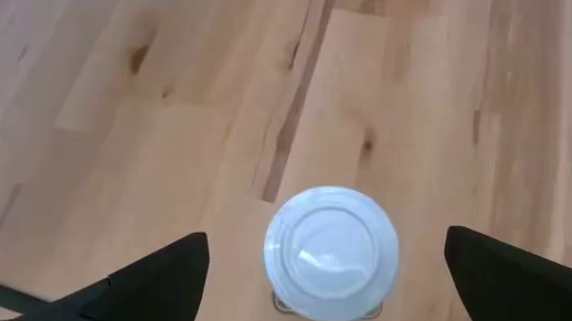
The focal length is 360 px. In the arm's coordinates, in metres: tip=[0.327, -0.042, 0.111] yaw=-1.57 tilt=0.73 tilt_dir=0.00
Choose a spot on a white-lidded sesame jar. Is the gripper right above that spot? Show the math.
White-lidded sesame jar: pixel (331, 252)
Where the gripper would land: (325, 252)
Error right in the image ≈ 0.002 m
Error up in the image ≈ 0.000 m
Image right, in the arm's axes = (cos(yaw), sin(yaw)) = (cos(-1.57), sin(-1.57)) = (0.001, -1.000)
Image up, in the arm's axes = (-sin(yaw), cos(yaw)) = (1.000, 0.001)
Move = error right * image right + error up * image up = 0.002 * (0.001, -1.000) + 0.000 * (1.000, 0.001) = (0.000, -0.002) m
New position = tip + move = (0.327, -0.042) + (0.000, -0.002) = (0.327, -0.044) m
Distance to move = sqrt(0.000^2 + (-0.002)^2) = 0.002 m
Lined up (within 0.02 m)? 0.002 < 0.02, so yes
